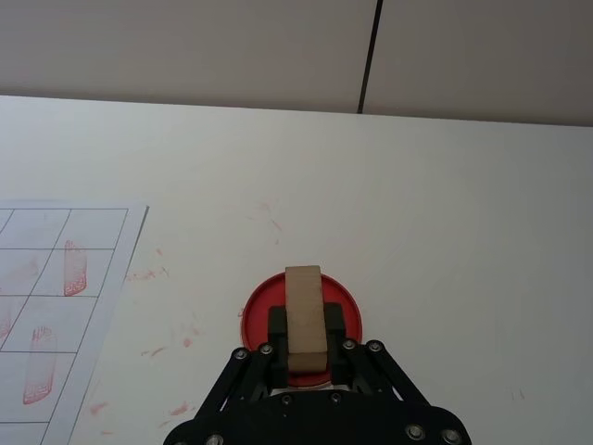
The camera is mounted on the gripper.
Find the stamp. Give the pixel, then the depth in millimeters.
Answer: (305,298), 169 millimeters
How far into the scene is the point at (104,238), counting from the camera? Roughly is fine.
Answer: ~254 millimeters
